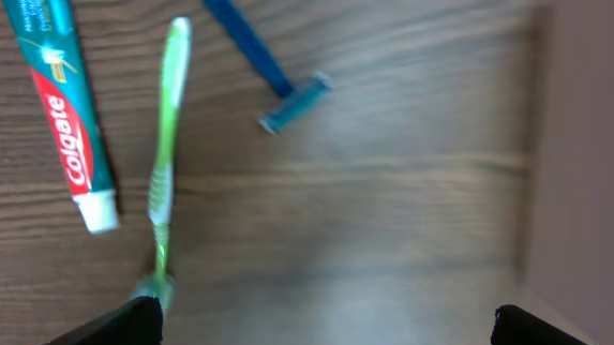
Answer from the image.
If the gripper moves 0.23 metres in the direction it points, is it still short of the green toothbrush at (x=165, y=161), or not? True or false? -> False
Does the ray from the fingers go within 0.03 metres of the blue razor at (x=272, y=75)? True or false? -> False
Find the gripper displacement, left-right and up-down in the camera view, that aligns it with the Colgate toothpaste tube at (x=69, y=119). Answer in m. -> Left by 0.136 metres; up by 0.027 metres
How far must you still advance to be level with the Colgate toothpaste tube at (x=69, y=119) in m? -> 0.111 metres
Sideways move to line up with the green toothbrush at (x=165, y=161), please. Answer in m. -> Left by 0.093 metres
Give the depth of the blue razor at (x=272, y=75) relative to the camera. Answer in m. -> 0.200 metres
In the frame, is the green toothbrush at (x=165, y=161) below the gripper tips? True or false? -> False
